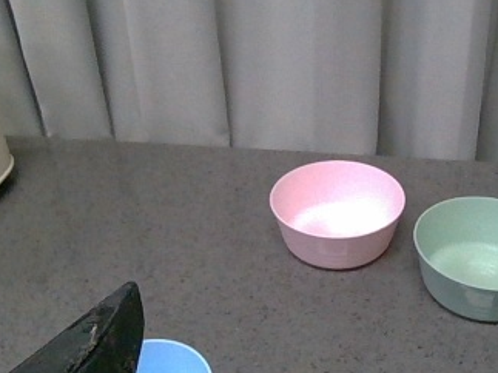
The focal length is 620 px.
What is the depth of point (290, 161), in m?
0.688
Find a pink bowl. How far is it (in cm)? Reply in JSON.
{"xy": [336, 208], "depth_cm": 59.6}
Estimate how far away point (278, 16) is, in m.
0.633
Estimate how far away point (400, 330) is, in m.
0.465
